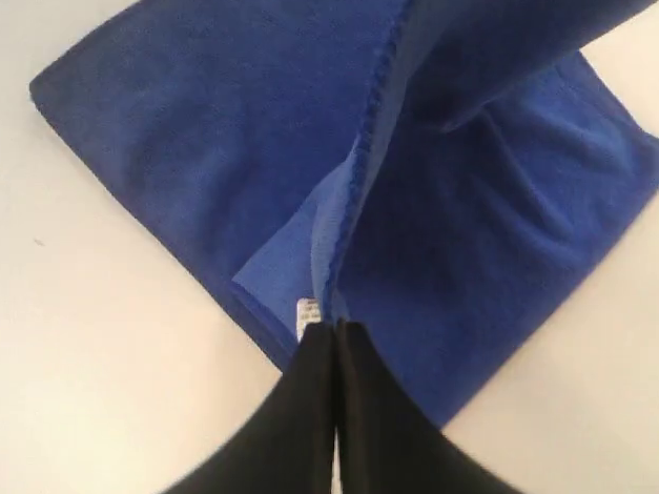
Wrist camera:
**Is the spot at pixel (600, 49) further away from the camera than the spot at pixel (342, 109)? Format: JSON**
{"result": true}

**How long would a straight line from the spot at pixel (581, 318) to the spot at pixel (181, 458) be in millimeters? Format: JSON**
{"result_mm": 269}

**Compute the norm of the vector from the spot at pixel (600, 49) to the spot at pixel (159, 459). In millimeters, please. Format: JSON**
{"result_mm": 397}

